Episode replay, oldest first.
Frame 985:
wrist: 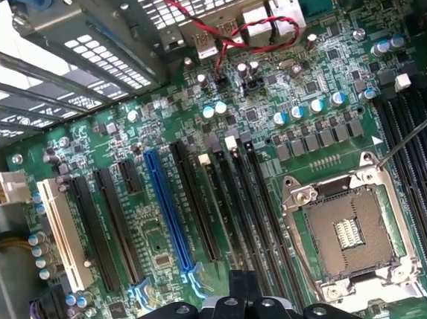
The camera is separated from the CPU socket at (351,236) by 206 mm.
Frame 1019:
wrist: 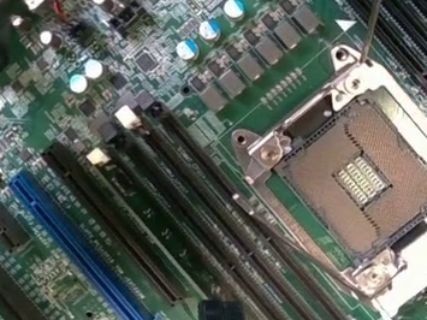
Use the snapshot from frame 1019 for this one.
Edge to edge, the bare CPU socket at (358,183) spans 48 mm.
